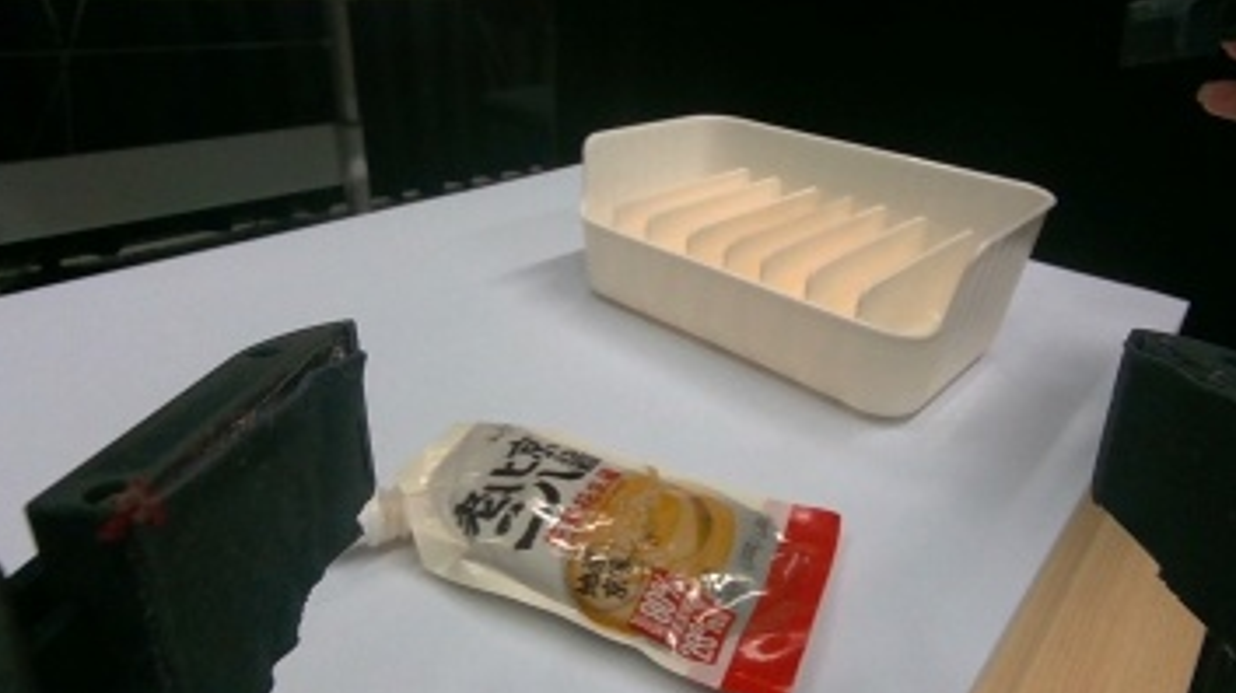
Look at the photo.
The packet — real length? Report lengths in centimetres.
Probably 15.3 cm.

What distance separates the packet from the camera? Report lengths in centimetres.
It's 24.5 cm away.

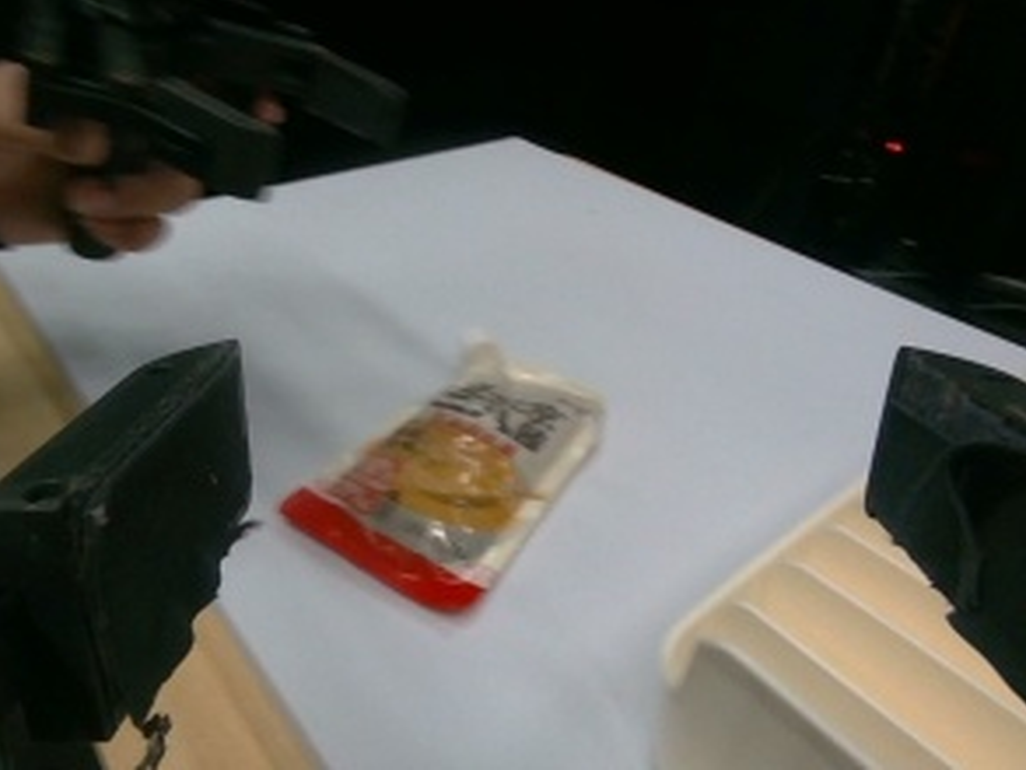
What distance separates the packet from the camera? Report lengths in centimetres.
It's 32.3 cm away.

